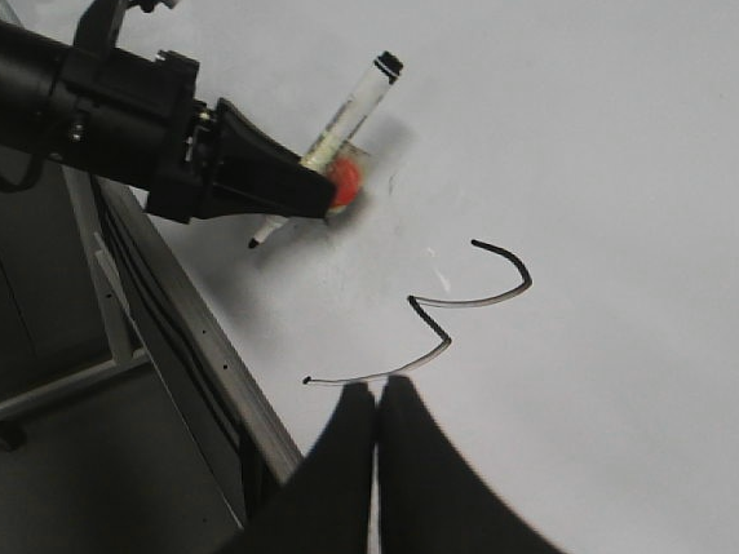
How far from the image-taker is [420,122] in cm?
37.7

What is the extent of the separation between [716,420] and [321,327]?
0.208 m

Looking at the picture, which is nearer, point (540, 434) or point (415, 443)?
point (415, 443)

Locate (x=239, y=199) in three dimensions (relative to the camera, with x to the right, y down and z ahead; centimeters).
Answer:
(-6.7, -4.0, 32.5)

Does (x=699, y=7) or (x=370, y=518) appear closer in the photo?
(x=370, y=518)

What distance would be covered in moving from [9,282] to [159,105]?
110.6 centimetres

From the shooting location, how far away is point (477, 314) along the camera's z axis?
32.5 centimetres

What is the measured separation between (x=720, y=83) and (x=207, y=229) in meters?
0.326

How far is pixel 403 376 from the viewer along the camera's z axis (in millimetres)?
339

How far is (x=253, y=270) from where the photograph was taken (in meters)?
0.415

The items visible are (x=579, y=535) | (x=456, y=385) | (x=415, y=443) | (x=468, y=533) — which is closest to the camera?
(x=468, y=533)

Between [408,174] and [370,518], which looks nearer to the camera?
[370,518]

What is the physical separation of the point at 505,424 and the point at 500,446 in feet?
0.034

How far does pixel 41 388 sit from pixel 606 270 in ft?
4.637

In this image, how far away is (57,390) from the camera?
4.628 feet

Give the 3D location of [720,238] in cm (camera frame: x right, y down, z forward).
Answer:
(15.2, -1.7, 27.3)

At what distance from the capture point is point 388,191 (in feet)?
1.234

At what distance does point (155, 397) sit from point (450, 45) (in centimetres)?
125.1

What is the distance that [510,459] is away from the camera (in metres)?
0.299

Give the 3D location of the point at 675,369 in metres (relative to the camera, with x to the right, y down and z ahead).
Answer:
(0.130, 0.040, 0.270)

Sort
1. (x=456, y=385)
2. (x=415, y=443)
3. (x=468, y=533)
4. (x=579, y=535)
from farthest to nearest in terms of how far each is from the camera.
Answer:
1. (x=456, y=385)
2. (x=579, y=535)
3. (x=415, y=443)
4. (x=468, y=533)

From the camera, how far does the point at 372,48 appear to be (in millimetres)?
414

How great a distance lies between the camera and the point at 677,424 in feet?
0.869
